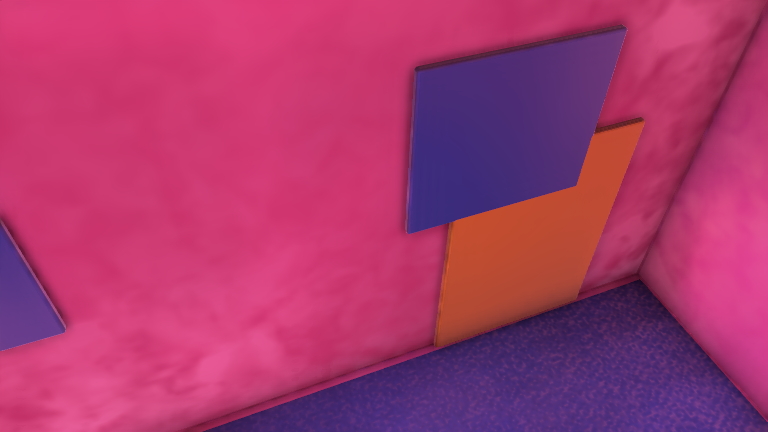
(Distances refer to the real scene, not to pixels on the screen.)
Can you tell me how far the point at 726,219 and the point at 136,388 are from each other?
1.533 ft

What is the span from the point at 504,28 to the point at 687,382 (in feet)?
1.197

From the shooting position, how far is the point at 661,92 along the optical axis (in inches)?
16.91

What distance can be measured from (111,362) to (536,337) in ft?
1.158

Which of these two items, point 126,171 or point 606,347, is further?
point 606,347

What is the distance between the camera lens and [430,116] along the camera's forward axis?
0.355m

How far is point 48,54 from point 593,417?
0.460 meters

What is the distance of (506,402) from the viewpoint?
0.508 meters

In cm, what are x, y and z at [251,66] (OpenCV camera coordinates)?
(-6.4, -7.2, 29.5)

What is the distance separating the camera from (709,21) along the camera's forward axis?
399 mm

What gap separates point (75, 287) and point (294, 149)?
5.81 inches

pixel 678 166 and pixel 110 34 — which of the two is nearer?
pixel 110 34

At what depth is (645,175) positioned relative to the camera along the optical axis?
494mm

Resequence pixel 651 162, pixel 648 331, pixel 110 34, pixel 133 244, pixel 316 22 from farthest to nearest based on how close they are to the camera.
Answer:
pixel 648 331
pixel 651 162
pixel 133 244
pixel 316 22
pixel 110 34

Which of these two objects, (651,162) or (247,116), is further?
(651,162)

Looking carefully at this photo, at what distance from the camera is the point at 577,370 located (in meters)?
0.530

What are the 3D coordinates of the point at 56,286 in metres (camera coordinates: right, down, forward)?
(-0.183, 0.039, 0.340)

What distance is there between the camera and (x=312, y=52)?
11.92 inches

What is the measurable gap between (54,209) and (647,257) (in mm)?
508

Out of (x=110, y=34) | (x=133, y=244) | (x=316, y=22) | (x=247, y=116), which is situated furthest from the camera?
(x=133, y=244)

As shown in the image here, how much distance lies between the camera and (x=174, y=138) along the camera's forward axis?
1.003ft

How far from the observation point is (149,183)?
31.8cm

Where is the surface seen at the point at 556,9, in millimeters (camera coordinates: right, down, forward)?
(97, -116, 343)
